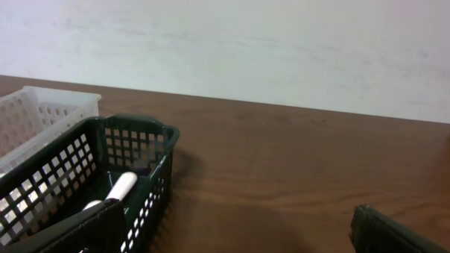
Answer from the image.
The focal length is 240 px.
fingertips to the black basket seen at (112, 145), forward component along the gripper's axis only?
approximately 22.2 centimetres
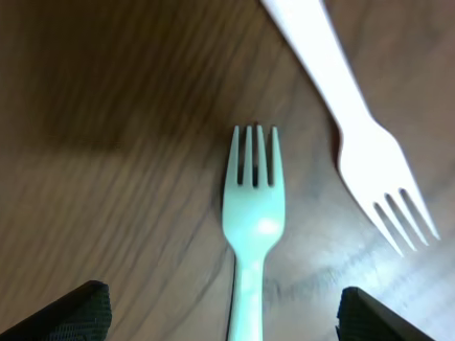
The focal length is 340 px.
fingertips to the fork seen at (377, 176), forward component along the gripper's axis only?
approximately 5.8 centimetres
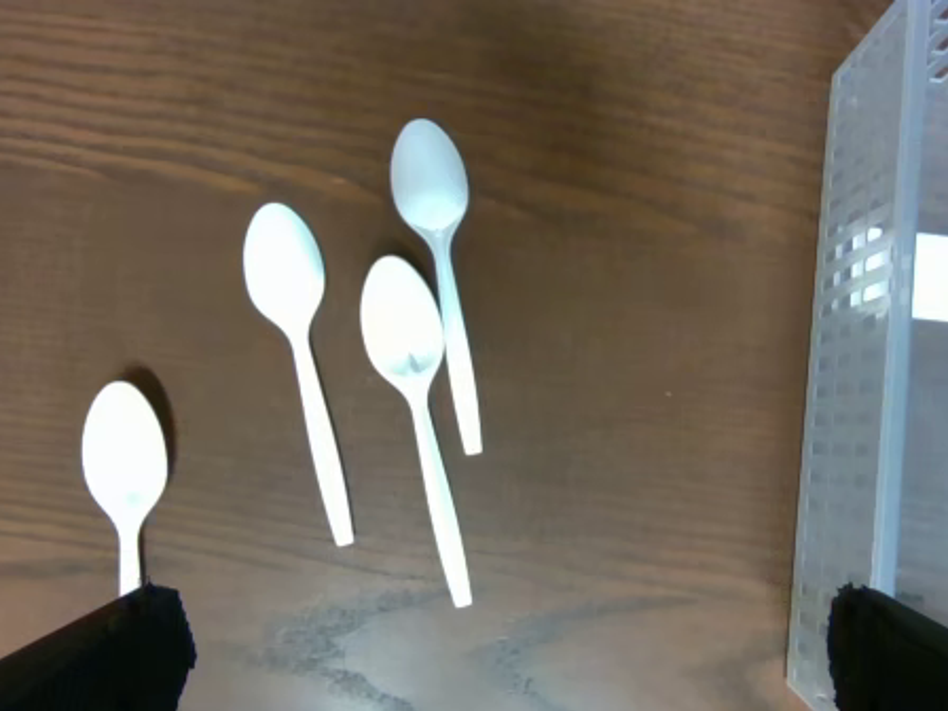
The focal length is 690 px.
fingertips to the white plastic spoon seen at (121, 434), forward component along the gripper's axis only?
approximately 20.3 centimetres
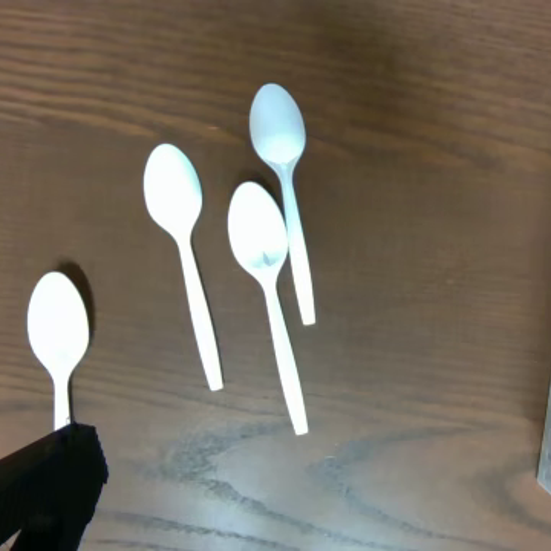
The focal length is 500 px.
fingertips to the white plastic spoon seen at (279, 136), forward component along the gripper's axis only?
approximately 27.3 centimetres
